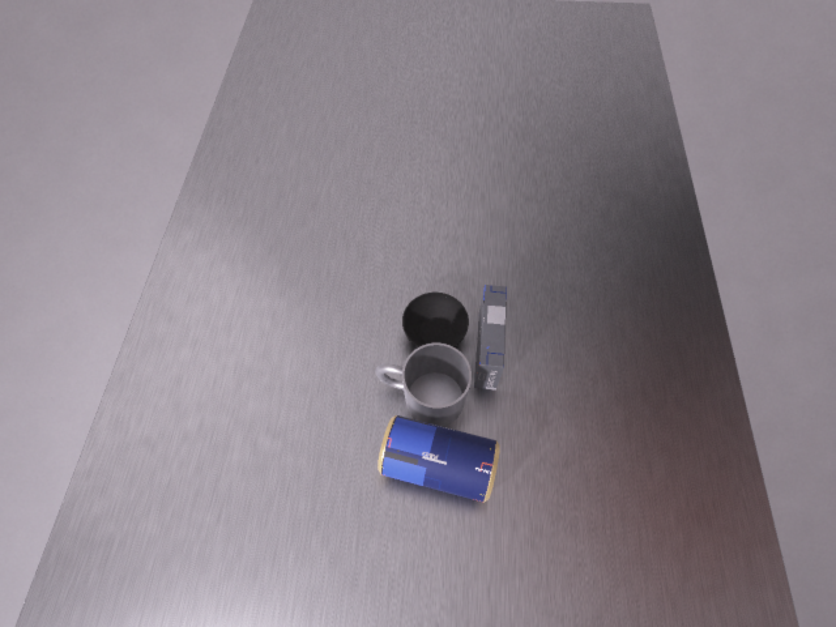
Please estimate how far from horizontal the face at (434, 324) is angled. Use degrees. 2°
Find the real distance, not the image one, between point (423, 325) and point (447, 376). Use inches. 3.0 inches
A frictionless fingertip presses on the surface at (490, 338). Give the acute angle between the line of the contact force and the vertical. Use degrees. 0°
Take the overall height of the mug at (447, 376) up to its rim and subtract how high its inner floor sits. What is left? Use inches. 3.0 inches
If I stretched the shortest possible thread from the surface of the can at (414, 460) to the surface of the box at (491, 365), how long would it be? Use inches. 2.7 inches
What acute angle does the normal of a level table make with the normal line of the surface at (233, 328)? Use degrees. 0°
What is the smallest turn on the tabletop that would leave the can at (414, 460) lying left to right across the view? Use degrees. 15°
